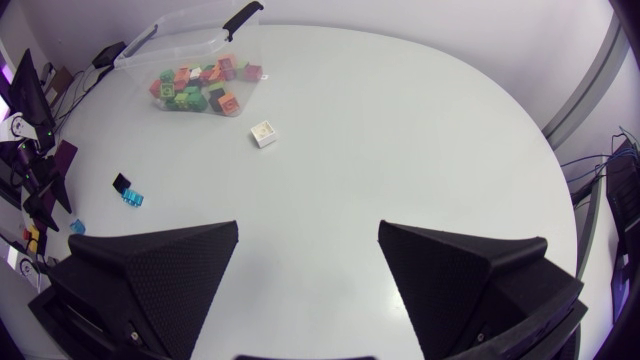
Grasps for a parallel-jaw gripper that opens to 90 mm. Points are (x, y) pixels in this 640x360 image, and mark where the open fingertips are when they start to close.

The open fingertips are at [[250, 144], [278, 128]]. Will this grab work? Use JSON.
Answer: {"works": true}

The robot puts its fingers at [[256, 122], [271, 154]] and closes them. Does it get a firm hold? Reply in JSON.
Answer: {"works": false, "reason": "blocked"}

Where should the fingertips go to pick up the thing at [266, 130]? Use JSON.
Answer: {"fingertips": [[251, 144], [278, 129]]}

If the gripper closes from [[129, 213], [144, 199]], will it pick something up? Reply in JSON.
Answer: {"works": false, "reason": "slips"}

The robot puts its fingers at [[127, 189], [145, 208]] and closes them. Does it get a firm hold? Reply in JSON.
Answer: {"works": true}

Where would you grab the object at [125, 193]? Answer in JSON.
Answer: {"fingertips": [[132, 211], [137, 188]]}

